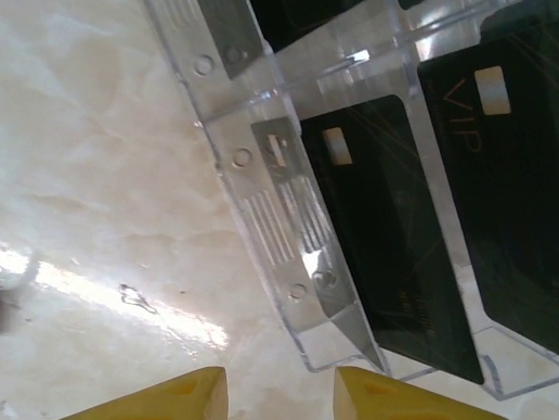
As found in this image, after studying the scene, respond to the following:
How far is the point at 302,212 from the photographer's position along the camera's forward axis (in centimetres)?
17.5

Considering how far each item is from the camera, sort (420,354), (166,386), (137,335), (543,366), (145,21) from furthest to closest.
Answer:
(543,366) > (137,335) > (145,21) > (420,354) > (166,386)

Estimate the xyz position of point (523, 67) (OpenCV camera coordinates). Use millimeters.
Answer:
(51, -30, 90)

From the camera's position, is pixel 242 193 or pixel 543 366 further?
pixel 543 366

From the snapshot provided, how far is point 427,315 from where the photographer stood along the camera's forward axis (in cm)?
12.3

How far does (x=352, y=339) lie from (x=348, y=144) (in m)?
0.106

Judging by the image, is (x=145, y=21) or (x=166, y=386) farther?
(x=145, y=21)

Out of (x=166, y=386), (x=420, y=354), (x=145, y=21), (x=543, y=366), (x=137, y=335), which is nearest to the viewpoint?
(x=166, y=386)

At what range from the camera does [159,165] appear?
16.6 centimetres

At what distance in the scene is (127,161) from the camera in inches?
6.47

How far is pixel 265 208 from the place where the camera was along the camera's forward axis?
0.569ft

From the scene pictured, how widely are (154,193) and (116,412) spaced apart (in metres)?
0.109

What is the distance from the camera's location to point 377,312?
143 millimetres

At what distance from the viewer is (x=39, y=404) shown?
0.600 ft

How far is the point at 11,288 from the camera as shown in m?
0.171

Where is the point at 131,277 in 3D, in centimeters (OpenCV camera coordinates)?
(-6.1, 2.8, 17.4)

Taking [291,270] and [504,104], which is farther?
[291,270]

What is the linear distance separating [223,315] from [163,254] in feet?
0.121

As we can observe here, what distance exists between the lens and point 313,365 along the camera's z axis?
192 mm

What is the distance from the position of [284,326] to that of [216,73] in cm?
10.8

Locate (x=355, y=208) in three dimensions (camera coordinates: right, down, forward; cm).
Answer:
(2.3, 0.0, 12.7)

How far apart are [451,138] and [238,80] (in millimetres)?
81
